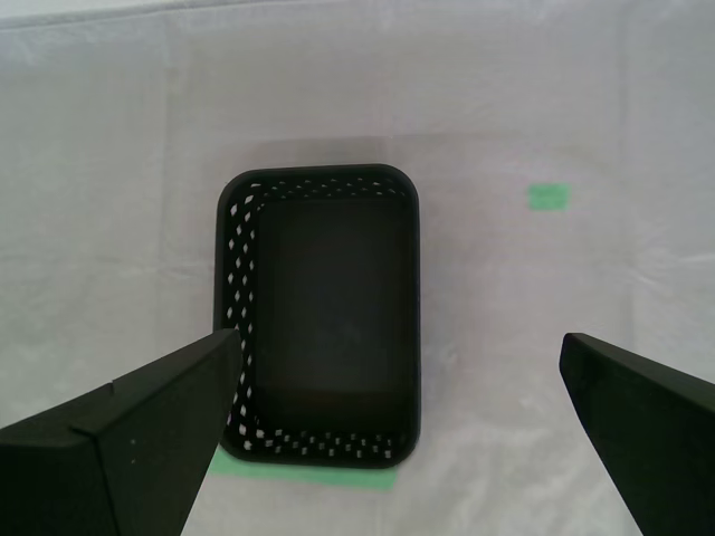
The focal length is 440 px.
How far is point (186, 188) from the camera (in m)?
0.361
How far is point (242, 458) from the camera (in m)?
0.281
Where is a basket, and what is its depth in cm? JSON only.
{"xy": [316, 289], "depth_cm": 33.6}
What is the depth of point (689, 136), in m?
0.304
